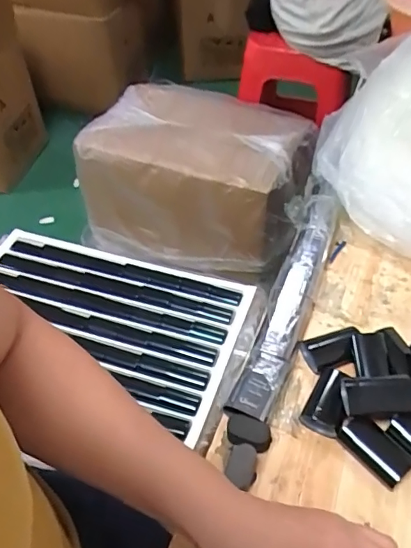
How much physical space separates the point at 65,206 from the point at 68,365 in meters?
1.473

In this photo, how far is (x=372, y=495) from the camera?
37.5 centimetres

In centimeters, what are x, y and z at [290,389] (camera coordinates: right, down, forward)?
(7.7, 10.4, 43.6)

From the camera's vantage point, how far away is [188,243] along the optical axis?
4.366 feet

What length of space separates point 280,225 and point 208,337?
1.514 ft

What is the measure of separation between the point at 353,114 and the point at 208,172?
2.004 ft

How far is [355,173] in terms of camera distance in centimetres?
57.3

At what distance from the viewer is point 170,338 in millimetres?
832

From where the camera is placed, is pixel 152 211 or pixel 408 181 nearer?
pixel 408 181

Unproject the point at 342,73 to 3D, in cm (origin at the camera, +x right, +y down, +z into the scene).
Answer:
(39.1, -56.7, 141.0)

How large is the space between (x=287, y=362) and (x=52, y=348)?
201 mm

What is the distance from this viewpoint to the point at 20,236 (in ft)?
3.247

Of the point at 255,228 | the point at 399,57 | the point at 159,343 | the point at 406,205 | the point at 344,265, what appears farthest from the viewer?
the point at 255,228

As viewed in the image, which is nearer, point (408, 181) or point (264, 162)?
point (408, 181)

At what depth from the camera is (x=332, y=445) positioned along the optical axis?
40.4 centimetres

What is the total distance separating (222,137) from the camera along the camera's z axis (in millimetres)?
1309

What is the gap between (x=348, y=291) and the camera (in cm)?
52.5

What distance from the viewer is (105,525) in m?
0.408

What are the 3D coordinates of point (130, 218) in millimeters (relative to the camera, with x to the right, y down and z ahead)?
(-202, -150, 1350)

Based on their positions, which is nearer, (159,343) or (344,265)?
(344,265)

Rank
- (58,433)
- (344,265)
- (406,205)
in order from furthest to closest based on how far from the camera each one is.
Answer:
(344,265) → (406,205) → (58,433)

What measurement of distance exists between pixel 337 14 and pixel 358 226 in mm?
967

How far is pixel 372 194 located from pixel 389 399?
0.759ft
